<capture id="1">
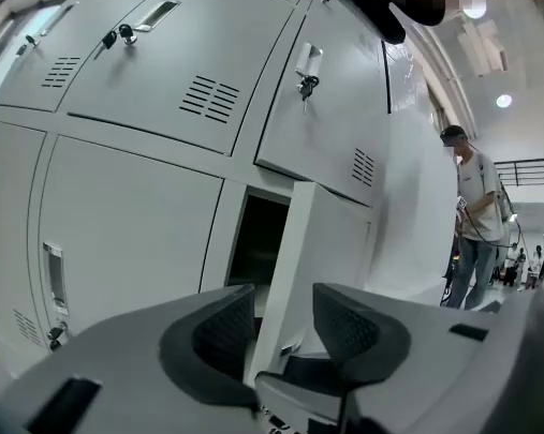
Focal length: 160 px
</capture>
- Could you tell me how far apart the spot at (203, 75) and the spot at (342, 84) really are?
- ~25.5 cm
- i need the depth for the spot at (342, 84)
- ~24.2 cm
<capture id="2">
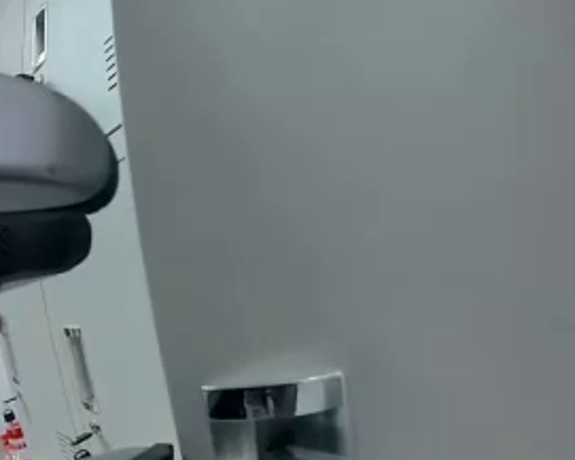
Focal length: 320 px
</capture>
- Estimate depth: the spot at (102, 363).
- ~27.3 cm
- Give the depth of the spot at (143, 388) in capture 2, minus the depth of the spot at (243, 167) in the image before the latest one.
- 4.2 cm
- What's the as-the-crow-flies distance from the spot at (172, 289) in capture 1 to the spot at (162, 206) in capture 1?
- ~10.6 cm
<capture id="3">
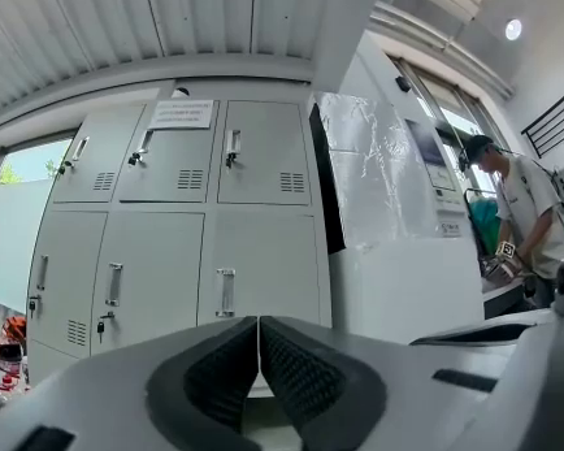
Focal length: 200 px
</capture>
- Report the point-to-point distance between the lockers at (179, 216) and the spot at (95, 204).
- ~27.9 cm
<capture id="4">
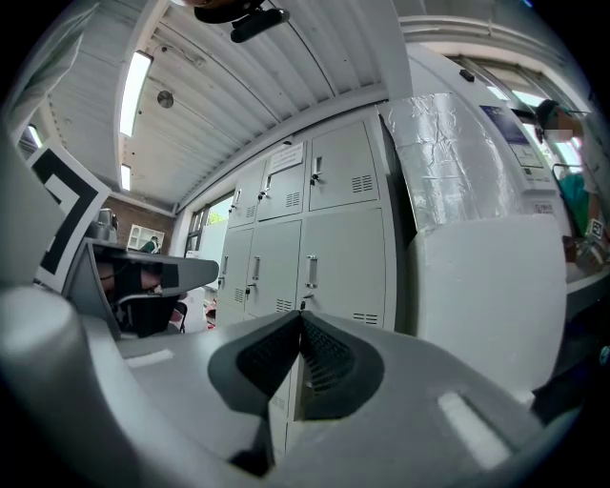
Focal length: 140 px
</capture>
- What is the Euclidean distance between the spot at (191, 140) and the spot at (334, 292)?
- ~263.3 cm
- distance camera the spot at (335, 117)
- ~118.1 cm
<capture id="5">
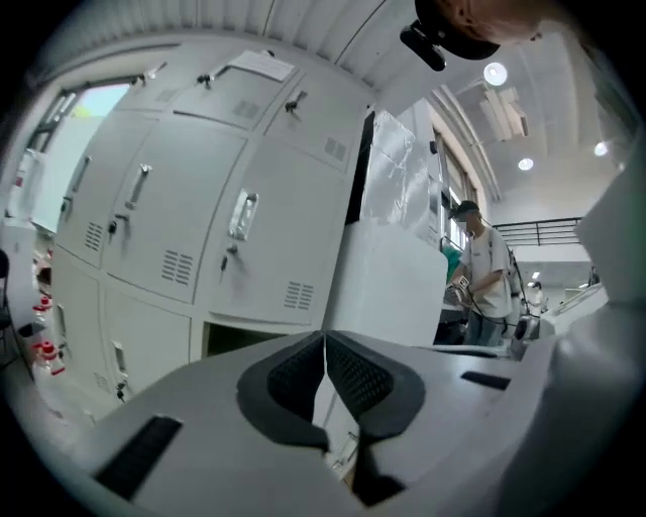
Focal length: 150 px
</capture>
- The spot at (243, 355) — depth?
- ~6.3 cm
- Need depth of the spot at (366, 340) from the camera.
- ~8.8 cm
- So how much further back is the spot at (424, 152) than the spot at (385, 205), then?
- ~16.6 cm
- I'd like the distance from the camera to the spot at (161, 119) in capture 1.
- ~16.3 cm
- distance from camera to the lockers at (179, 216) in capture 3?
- ~45.7 cm
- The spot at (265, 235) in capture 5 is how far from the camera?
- ~32.4 cm
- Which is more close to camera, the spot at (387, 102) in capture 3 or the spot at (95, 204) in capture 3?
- the spot at (95, 204) in capture 3
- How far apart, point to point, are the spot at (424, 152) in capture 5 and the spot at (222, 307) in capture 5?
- ~115.9 cm
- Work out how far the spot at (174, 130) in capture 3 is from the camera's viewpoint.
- ~53.4 cm
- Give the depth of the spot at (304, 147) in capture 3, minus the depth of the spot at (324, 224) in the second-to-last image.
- 10.4 cm
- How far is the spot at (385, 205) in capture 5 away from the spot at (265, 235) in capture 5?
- ~43.9 cm
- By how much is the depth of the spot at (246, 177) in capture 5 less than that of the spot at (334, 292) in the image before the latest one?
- 10.7 cm
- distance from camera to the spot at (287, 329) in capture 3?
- ~9.3 cm
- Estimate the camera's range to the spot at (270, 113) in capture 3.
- ~62.0 cm
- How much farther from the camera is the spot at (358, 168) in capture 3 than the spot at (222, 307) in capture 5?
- 36.0 cm
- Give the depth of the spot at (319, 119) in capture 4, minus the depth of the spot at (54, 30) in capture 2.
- 91.5 cm
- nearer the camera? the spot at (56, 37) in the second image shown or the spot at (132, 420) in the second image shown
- the spot at (132, 420) in the second image shown
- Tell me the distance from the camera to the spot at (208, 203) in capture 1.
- ~19.4 cm
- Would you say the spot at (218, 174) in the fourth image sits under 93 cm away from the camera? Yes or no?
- no
